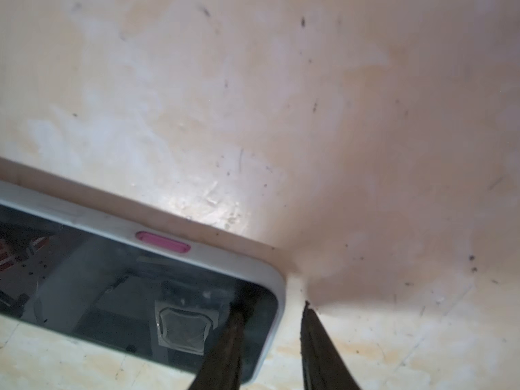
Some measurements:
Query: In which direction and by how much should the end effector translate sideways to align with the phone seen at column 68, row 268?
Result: Left: 8.7 cm
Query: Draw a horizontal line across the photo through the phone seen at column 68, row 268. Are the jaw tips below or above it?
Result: Below
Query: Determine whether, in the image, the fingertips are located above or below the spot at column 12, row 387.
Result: Above
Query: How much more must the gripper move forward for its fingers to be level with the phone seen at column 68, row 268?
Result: 1.5 cm
